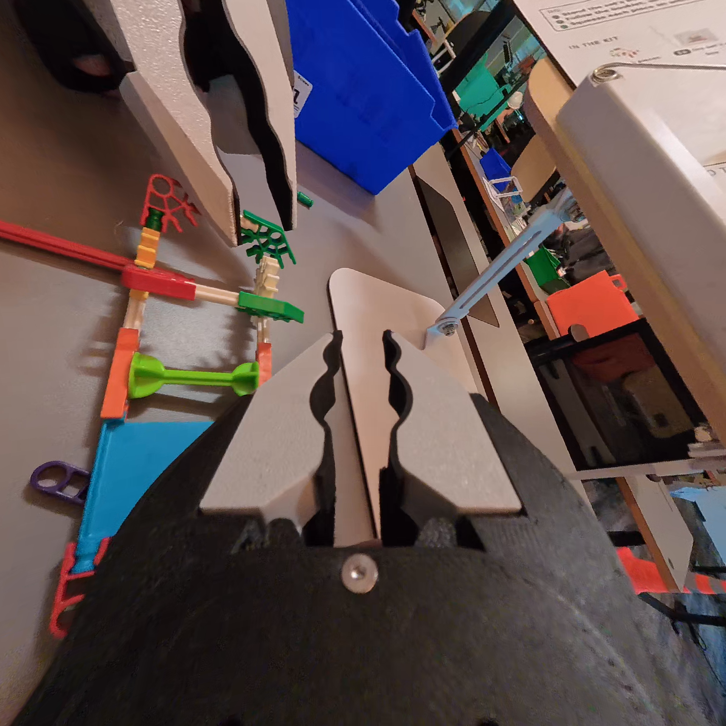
- Which is at less depth: pixel x=720, y=680 or pixel x=323, y=309?
- Pixel x=323, y=309, by the look of it.
- Can you tell me which is farther away, pixel x=127, y=11 or pixel x=199, y=691?
- Pixel x=127, y=11 is the more distant one.
- how far pixel x=127, y=11 from pixel x=706, y=215
- ~21 cm
- ok so pixel x=362, y=640 and pixel x=706, y=215, which one is further away from the camera in this shot
- Pixel x=706, y=215, I'd say.
- please estimate depth for pixel x=545, y=271
- I'd estimate 163 cm.
- need distance pixel x=199, y=691 to pixel x=323, y=309
- I get 20 cm.
